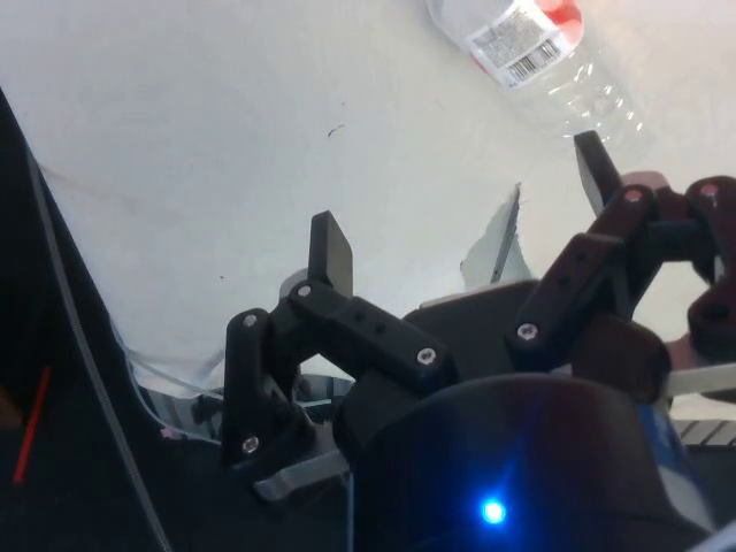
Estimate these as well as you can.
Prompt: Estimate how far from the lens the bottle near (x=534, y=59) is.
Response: Looking through the camera, the bottle near (x=534, y=59) is about 39.2 centimeters away.

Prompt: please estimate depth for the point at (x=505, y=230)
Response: From the lens, the point at (x=505, y=230) is about 60.7 centimeters away.

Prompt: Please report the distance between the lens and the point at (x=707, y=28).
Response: The z-distance from the camera to the point at (x=707, y=28) is 44.6 centimeters.

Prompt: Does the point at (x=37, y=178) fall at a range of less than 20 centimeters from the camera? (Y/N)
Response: N

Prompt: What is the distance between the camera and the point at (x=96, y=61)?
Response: Looking through the camera, the point at (x=96, y=61) is about 46.9 centimeters away.

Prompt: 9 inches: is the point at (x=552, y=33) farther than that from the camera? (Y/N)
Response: Y

